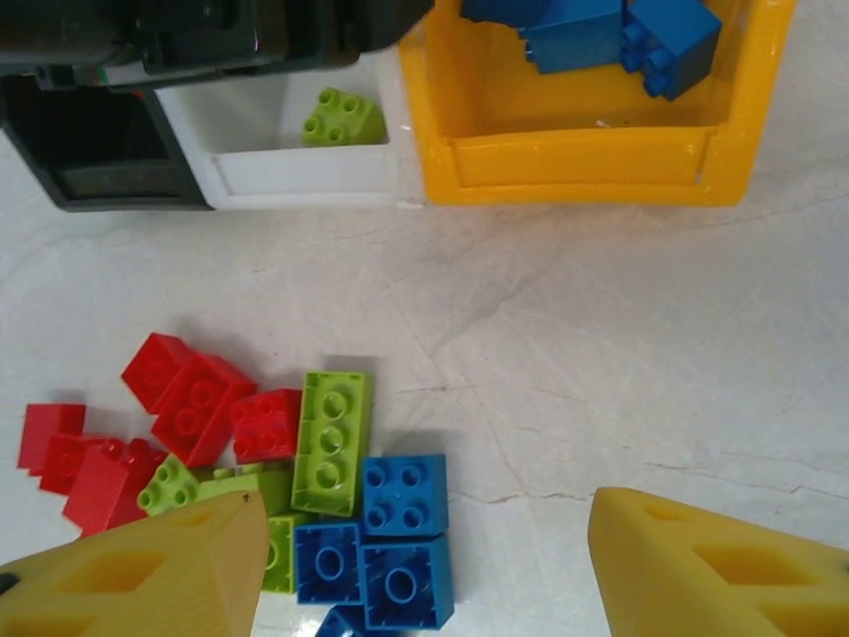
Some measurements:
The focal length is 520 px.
If a robot misplaced the blue brick near (405, 491) onto the lime brick near (269, 478)'s location, which direction in the image fixes it, right or left?
Answer:
Right.
Which image direction, left or right, takes a centred tool away from the lime brick near (269, 478)?
Answer:
Right.
